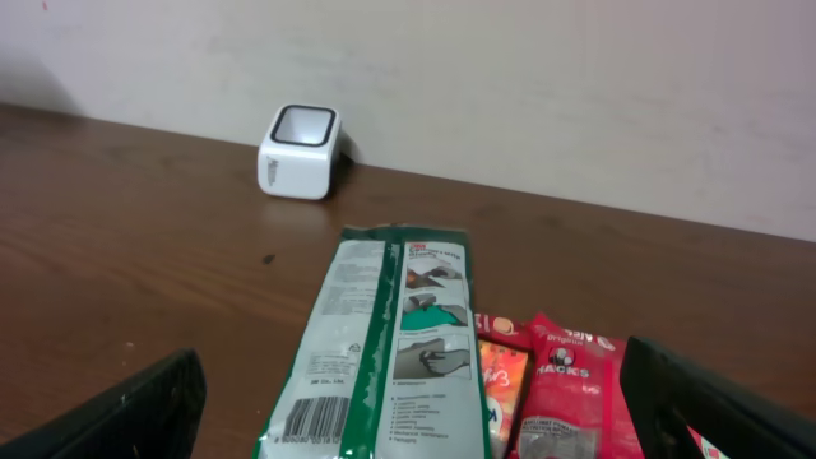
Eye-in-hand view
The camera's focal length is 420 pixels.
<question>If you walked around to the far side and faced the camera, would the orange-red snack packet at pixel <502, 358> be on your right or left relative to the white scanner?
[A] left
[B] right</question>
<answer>[A] left</answer>
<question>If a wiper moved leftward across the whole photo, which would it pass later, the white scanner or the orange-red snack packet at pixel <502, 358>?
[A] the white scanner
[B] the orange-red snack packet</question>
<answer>[A] the white scanner</answer>
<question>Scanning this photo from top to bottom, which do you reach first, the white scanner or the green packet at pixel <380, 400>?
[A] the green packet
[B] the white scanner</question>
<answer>[B] the white scanner</answer>
